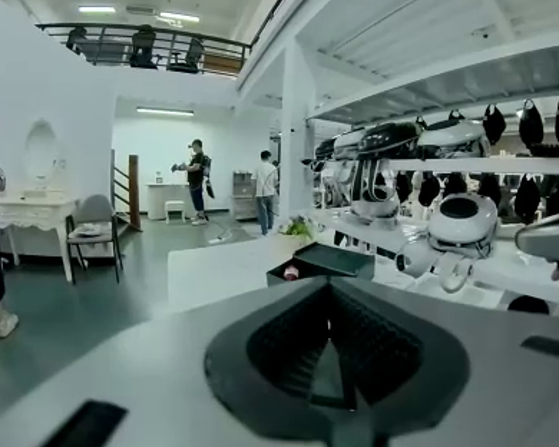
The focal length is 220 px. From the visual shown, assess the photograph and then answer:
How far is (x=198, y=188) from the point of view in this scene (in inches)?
173.95

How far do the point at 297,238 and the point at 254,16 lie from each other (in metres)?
5.632

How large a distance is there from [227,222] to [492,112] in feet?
15.120

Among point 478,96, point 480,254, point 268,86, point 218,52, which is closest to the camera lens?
point 480,254

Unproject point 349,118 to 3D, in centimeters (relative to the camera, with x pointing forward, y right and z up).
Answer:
(163.2, 58.1, 89.6)

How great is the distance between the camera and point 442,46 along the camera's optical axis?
57.41 inches

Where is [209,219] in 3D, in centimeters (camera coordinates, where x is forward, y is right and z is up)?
(490.1, -153.7, 5.1)

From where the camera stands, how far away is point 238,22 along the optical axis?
4.595m

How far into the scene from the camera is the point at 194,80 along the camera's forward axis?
343.4 cm

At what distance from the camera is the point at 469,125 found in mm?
727

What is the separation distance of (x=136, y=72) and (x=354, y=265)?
4644 mm

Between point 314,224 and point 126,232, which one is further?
point 126,232

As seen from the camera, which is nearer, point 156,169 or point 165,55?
point 165,55

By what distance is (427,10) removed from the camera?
1009 millimetres

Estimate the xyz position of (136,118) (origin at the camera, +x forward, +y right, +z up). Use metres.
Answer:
(4.135, -3.249, 2.098)

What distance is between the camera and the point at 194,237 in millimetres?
3675

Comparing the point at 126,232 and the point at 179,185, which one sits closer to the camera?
the point at 126,232

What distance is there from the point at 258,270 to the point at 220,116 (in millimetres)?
4917

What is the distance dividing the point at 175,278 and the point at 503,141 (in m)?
6.095

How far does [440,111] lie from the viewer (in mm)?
1071

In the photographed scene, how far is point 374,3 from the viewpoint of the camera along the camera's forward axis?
110.8 cm

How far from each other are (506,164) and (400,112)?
3.679ft

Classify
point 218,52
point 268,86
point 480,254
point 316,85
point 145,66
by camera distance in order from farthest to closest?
point 218,52 → point 145,66 → point 268,86 → point 316,85 → point 480,254
